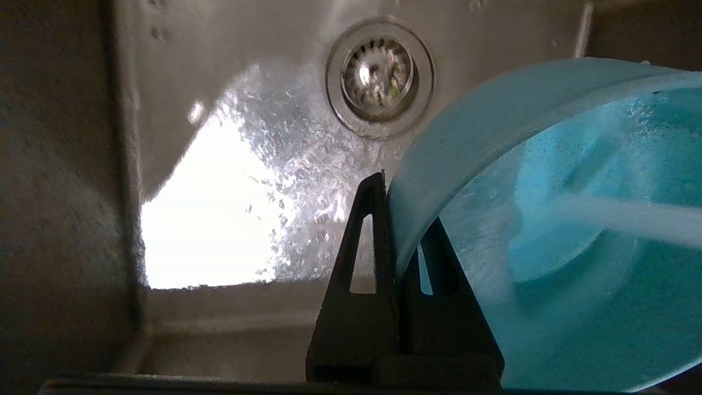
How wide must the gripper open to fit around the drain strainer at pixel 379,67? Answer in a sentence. The drain strainer at pixel 379,67 is approximately 11.3 cm in width.
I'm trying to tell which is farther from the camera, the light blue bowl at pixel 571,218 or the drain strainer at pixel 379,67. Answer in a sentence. Between the drain strainer at pixel 379,67 and the light blue bowl at pixel 571,218, the one that lies farther from the camera is the drain strainer.
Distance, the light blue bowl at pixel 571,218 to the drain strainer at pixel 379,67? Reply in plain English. Straight-line distance, the light blue bowl at pixel 571,218 to the drain strainer at pixel 379,67: 26.9 cm.
